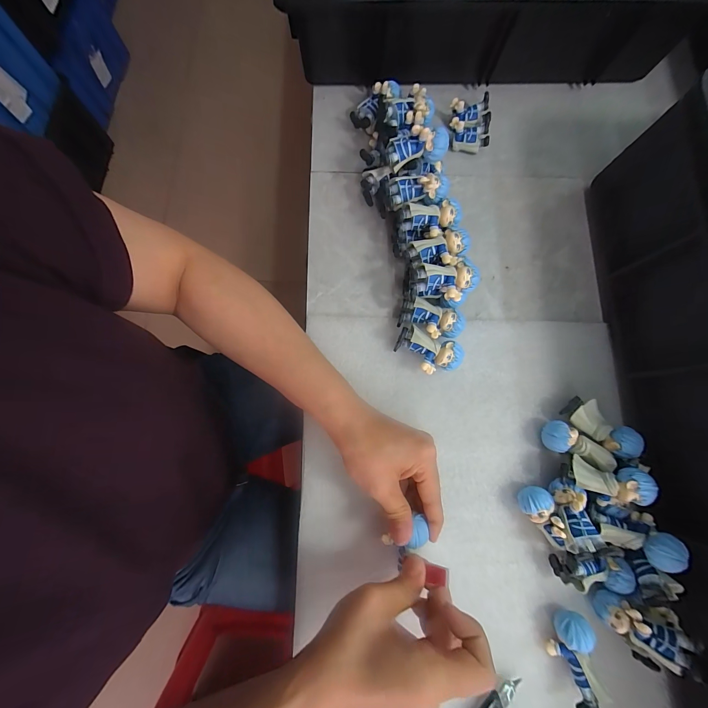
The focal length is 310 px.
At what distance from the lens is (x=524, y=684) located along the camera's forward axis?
0.848 feet

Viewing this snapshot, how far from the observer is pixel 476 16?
29.8 centimetres

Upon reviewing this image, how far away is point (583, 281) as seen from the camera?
1.104 feet

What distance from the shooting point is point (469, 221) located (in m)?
0.35

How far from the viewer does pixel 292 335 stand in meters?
0.26

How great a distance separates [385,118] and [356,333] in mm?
216

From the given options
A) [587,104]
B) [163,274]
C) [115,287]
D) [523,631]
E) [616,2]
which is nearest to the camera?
[115,287]

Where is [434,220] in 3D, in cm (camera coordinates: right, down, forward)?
(7.6, -12.5, 29.1)

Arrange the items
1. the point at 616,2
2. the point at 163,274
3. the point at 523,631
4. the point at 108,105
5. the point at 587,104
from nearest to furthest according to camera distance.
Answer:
1. the point at 163,274
2. the point at 523,631
3. the point at 616,2
4. the point at 587,104
5. the point at 108,105

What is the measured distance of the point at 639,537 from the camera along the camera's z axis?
9.86 inches

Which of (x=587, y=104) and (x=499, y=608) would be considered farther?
(x=587, y=104)

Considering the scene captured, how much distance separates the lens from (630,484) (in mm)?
246

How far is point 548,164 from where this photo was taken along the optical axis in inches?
14.17

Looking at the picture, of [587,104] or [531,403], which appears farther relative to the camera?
[587,104]

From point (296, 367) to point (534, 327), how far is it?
0.24 m

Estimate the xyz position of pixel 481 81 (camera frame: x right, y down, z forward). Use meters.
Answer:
(0.151, -0.323, 0.368)

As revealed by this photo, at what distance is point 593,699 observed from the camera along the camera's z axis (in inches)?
9.54

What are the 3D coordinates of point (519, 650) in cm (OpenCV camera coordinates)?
(14.2, 25.4, 26.6)

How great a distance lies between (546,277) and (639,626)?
0.31 m

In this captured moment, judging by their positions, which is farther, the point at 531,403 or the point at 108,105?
the point at 108,105

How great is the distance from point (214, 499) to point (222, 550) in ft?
0.53

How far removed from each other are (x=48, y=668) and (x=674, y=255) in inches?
19.37

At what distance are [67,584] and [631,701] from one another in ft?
1.43
